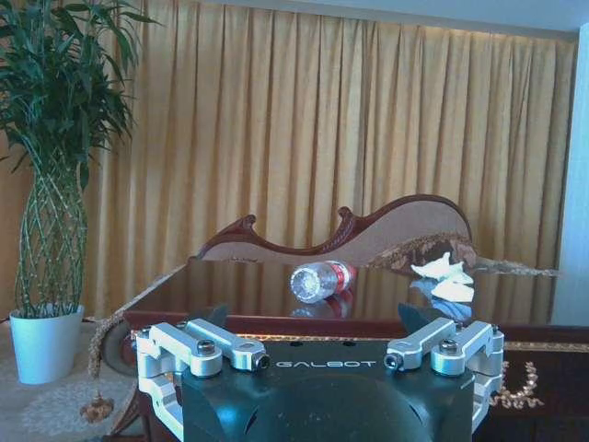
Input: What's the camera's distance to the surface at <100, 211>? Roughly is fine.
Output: approx. 2.5 meters
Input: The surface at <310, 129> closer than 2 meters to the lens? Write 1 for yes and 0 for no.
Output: 0
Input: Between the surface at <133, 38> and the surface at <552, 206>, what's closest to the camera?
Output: the surface at <133, 38>
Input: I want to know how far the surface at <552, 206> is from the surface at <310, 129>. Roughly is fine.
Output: approx. 2.1 meters
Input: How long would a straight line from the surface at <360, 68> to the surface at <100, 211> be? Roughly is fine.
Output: approx. 2.1 meters
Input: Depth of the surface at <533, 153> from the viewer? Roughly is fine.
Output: approx. 2.9 meters
